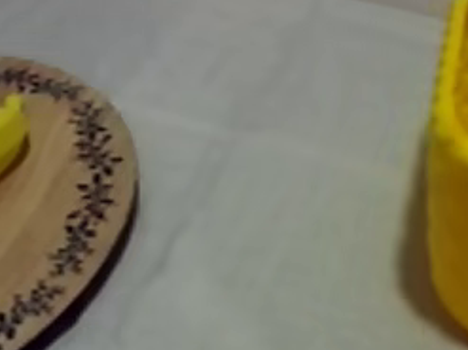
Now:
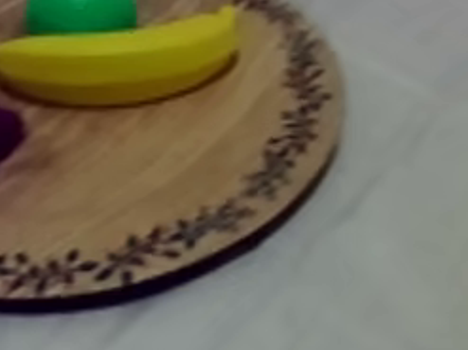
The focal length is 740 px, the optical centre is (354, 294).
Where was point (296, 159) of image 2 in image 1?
[96, 228]
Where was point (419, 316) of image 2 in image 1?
[247, 348]
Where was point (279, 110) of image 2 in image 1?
[75, 184]
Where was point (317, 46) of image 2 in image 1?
[102, 113]
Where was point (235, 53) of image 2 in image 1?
[27, 139]
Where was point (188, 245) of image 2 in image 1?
[8, 336]
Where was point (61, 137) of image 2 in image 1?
out of view
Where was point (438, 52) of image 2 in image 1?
[224, 88]
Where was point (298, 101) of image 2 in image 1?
[91, 171]
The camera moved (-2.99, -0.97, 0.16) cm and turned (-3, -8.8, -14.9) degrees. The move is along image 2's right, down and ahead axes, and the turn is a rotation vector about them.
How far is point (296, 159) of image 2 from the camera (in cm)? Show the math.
In image 1: (96, 228)
Lens distortion: too large to triangulate
Depth ≈ 36.4 cm
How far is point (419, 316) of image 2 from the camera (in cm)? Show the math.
In image 1: (247, 348)
Lens distortion: small
With the camera's turn undone = (247, 348) rotated by (3, 8.8, 14.9) degrees = (355, 295)
Shift in x = 355 - 419 = -64 px
Pixels from centre = 355 - 354 = 1 px
Depth = (focal length · move right - pixels from centre · move ahead) / shift = (740 · (-2.99) - 1 · 0.16) / (-64) = (-2212.6 - 0.16) / (-64) = -2212.76 / (-64) = 34.6 cm
